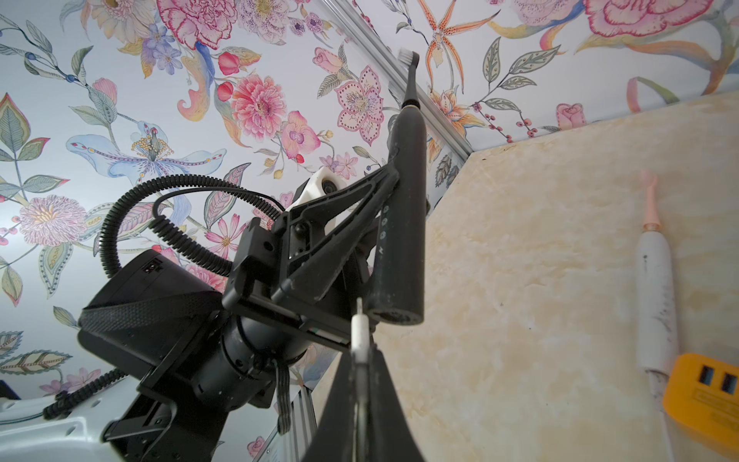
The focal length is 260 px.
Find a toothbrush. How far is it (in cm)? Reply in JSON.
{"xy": [655, 291], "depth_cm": 23.2}
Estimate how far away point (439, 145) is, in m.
0.731
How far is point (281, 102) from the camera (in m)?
0.609
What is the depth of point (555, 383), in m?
0.264
